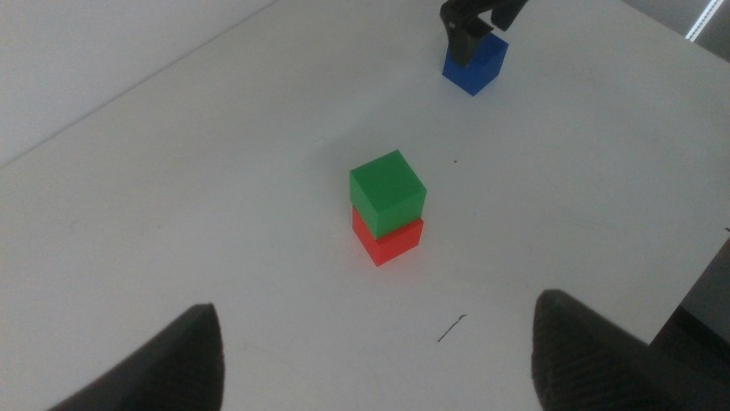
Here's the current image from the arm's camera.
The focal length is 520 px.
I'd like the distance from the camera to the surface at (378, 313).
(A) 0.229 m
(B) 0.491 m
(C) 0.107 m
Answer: B
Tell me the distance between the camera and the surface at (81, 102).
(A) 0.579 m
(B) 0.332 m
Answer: A
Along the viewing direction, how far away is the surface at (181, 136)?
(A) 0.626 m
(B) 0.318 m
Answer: A
